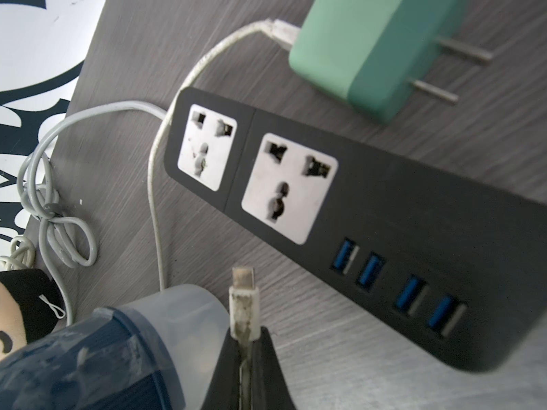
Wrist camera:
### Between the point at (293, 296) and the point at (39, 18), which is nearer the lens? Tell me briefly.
The point at (293, 296) is the nearer one.

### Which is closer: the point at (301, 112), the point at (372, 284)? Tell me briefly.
The point at (372, 284) sits closer.

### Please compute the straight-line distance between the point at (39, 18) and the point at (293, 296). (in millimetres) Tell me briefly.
About 351mm.

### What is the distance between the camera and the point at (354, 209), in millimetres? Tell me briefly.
It's 84mm away.

